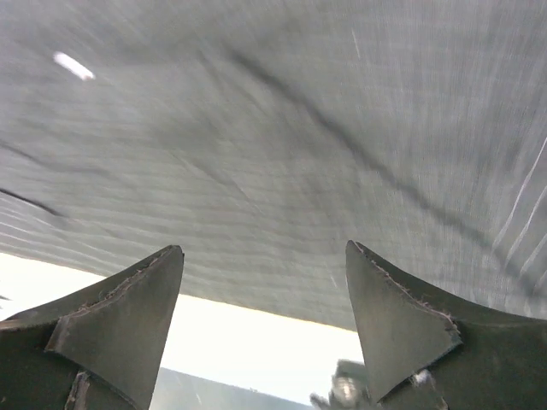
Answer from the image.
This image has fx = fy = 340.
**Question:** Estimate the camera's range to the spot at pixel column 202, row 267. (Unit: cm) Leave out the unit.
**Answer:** 29.8

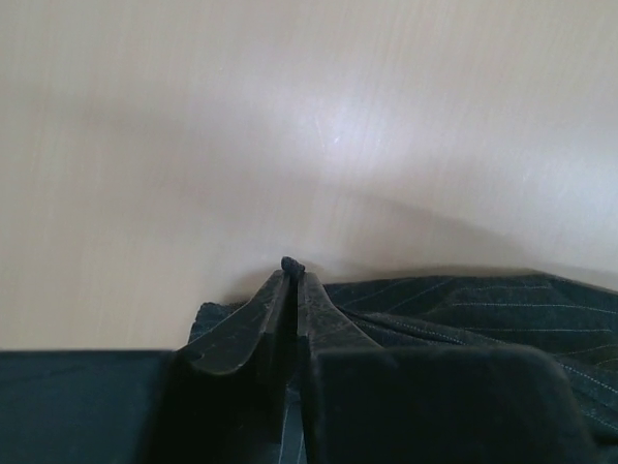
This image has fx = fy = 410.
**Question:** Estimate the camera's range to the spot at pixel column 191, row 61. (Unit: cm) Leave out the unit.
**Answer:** 24.1

